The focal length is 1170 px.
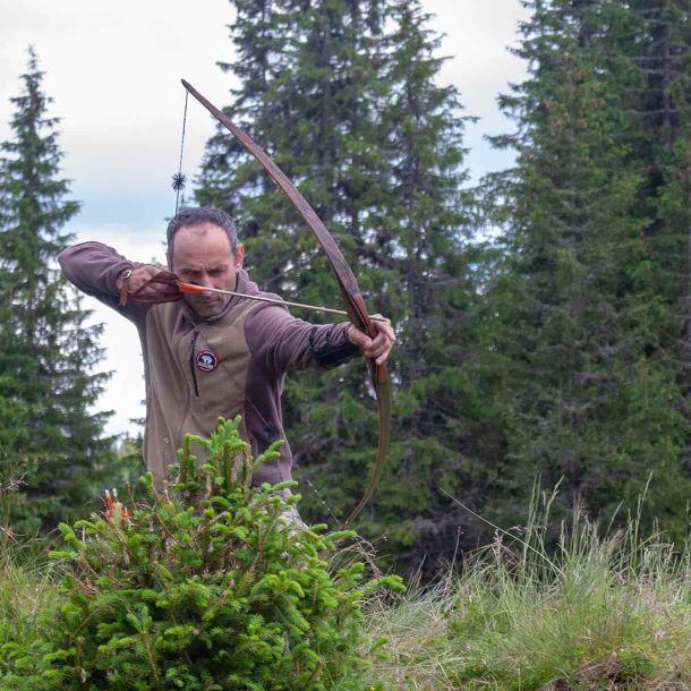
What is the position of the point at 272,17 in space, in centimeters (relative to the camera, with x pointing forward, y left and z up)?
(3192, 199, 895)

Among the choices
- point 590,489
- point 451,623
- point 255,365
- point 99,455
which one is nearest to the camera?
point 255,365

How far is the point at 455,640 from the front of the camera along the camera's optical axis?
430cm

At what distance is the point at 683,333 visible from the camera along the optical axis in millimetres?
26297

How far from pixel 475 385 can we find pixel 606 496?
4.55m

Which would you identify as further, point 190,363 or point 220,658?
point 190,363

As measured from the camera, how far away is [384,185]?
28.4 metres

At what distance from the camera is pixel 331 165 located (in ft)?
93.3

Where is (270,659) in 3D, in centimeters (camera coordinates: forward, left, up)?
(280, 18, -75)

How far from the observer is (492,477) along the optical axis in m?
24.0

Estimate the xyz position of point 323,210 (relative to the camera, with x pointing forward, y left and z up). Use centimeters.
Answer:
(2820, 53, 326)

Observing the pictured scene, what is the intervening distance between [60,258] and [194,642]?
1987 millimetres

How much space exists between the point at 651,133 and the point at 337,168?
310 inches

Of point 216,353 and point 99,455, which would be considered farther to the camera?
point 99,455

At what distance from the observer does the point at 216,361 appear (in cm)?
377

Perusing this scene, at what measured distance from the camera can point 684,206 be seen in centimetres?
2617

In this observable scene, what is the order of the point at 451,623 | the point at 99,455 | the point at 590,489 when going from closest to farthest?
the point at 451,623 → the point at 590,489 → the point at 99,455

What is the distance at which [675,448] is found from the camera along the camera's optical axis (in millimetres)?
23016

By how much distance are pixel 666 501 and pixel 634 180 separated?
290 inches

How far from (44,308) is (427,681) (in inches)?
983

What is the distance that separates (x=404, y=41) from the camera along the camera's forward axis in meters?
29.6

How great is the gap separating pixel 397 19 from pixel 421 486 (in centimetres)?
1230

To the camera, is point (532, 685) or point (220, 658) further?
point (532, 685)
